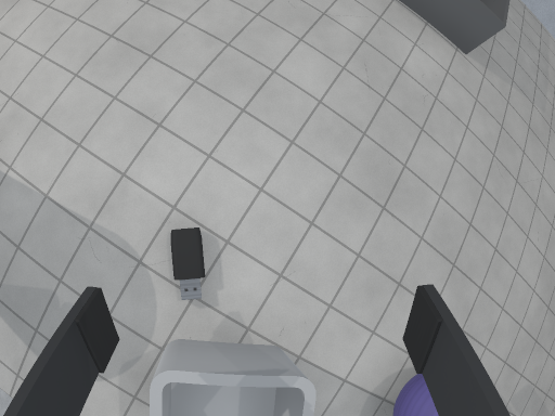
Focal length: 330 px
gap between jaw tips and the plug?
9.3 centimetres
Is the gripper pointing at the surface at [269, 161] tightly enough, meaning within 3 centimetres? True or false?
True
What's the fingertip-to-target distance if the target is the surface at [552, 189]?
36.5 centimetres
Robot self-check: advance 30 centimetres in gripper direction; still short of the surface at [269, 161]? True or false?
False
